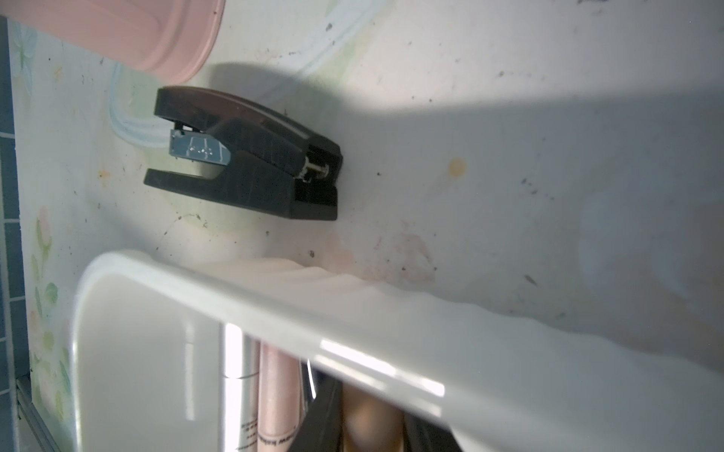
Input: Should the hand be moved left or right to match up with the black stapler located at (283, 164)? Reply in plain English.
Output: The black stapler located at (283, 164) lies to the gripper's left.
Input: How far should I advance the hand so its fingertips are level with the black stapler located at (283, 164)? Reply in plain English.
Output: The approach-axis offset between the TCP and the black stapler located at (283, 164) is 3.4 centimetres.
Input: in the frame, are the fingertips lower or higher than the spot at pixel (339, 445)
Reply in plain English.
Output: In the frame, the fingertips appear higher than the spot at pixel (339, 445).
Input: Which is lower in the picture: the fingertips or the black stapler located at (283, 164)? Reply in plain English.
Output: In the picture, the fingertips appear lower than the black stapler located at (283, 164).
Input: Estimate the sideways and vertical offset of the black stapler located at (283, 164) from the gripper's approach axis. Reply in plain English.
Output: To line the gripper up with the black stapler located at (283, 164) in its own frame, it should move 3.2 centimetres to the left and 6.7 centimetres up.
